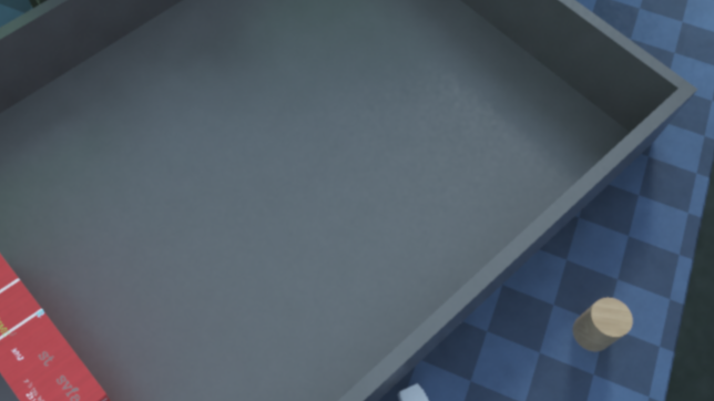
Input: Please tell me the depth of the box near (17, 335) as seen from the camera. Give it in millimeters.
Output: 412 mm
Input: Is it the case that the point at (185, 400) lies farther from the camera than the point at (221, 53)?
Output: no
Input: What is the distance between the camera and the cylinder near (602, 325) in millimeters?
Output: 505 mm
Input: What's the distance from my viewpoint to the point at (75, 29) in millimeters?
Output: 587 mm
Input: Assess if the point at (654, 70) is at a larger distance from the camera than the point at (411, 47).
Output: no
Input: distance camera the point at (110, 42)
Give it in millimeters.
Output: 628 mm
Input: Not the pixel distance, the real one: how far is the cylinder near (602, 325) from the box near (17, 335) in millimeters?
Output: 386 mm
